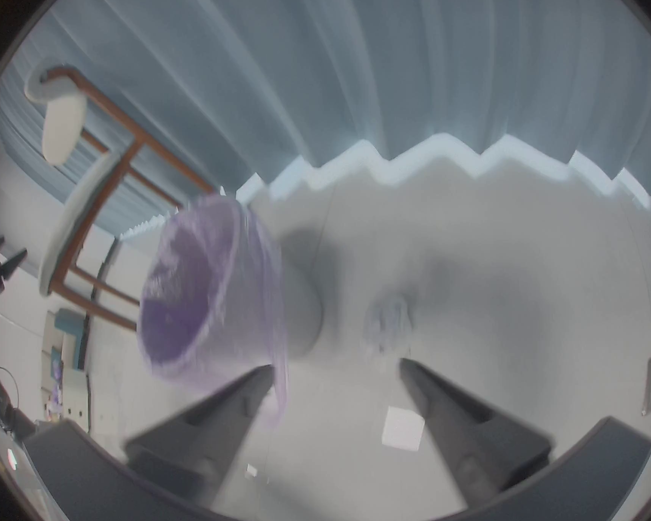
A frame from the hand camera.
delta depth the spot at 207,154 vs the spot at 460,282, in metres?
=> The camera's distance to the spot at 207,154 is greater than its distance to the spot at 460,282 by 0.27 m.
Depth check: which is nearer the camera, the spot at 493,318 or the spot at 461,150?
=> The nearer to the camera, of the spot at 493,318 and the spot at 461,150, is the spot at 493,318.
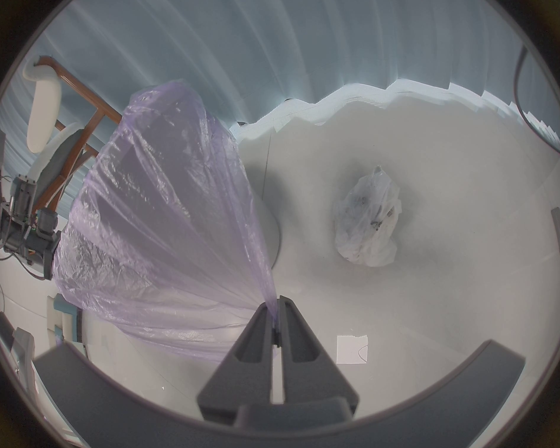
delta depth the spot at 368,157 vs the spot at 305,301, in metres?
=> The camera's distance to the spot at 368,157 is greater than its distance to the spot at 305,301 by 0.06 m.
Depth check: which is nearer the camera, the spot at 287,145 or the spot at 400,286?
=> The nearer to the camera, of the spot at 287,145 and the spot at 400,286, is the spot at 400,286.
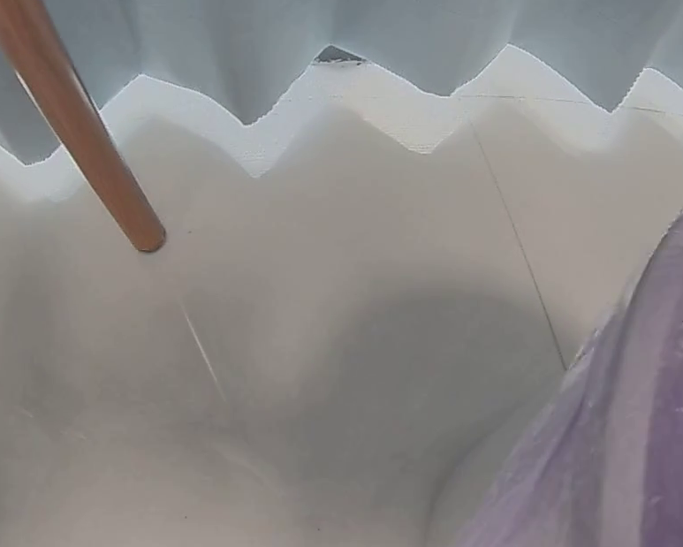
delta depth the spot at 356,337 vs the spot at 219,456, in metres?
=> The camera's distance to the spot at 356,337 is greater than its distance to the spot at 219,456 by 0.05 m.
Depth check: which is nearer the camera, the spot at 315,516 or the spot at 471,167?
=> The nearer to the camera, of the spot at 315,516 and the spot at 471,167, is the spot at 315,516.
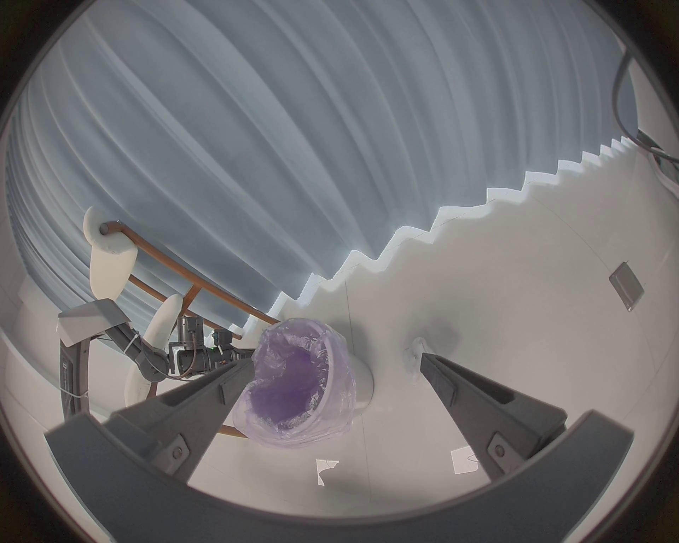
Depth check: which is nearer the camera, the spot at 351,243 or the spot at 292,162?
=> The nearer to the camera, of the spot at 351,243 and the spot at 292,162, is the spot at 292,162.
